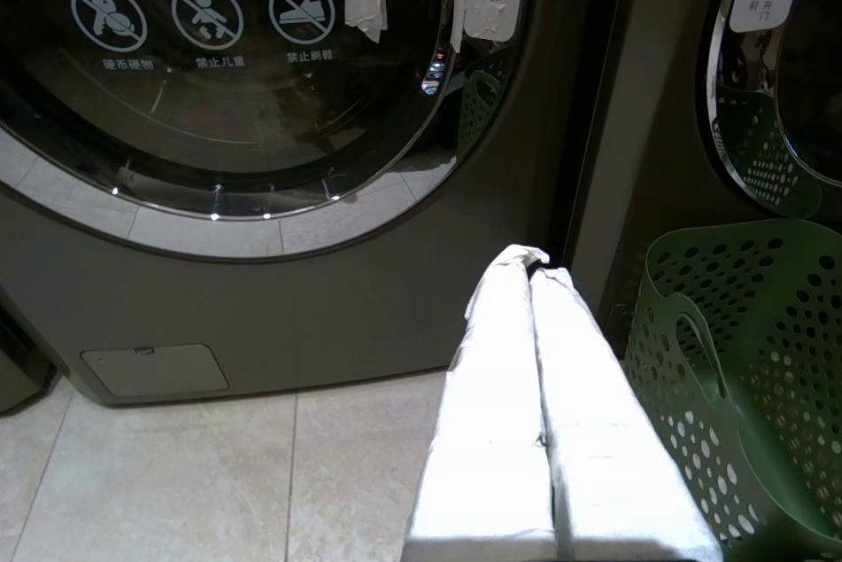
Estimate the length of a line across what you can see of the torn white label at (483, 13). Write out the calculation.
Actual size ~ 4.8 cm
Edges: (464, 13), (518, 13)
Size in pixels = 518 - 464 = 54 px
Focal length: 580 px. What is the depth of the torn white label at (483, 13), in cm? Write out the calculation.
Depth = focal length * actual size / size in pixels = 580 * 4.8 / 54 = 51.6 cm
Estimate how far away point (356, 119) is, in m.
0.576
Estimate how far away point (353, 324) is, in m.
0.785
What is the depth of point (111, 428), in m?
0.832
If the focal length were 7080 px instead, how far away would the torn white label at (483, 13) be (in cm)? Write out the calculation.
Depth = focal length * actual size / size in pixels = 7080 * 4.8 / 54 = 629.3 cm
